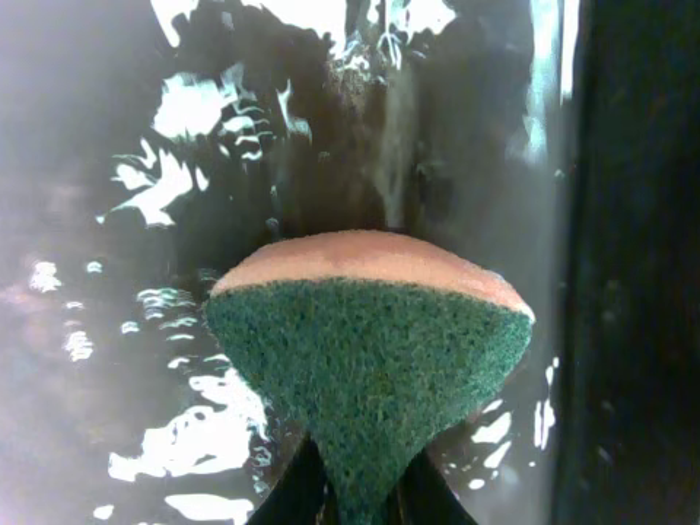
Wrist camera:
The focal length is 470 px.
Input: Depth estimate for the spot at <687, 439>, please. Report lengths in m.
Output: 0.076 meters.
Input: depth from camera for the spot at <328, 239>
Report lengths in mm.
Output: 83 millimeters.
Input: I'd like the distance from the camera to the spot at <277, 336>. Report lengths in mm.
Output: 71 millimeters.
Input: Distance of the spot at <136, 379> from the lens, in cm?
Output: 10.5 centimeters.
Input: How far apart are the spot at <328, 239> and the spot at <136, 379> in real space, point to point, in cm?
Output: 5.7 centimeters.
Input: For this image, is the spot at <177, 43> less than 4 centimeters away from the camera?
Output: No.
